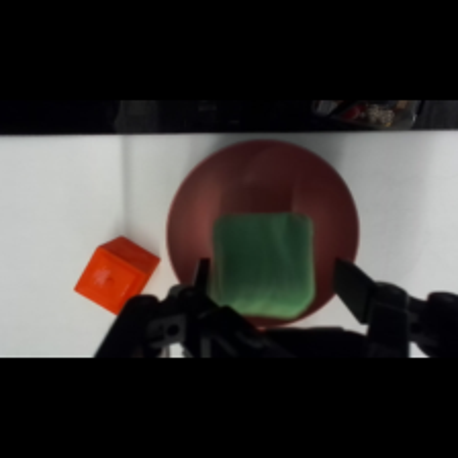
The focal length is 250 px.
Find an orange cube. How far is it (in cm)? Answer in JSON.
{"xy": [117, 270], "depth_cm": 24.8}
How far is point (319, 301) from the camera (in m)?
0.234
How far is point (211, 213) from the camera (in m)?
0.277
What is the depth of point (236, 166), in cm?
25.6
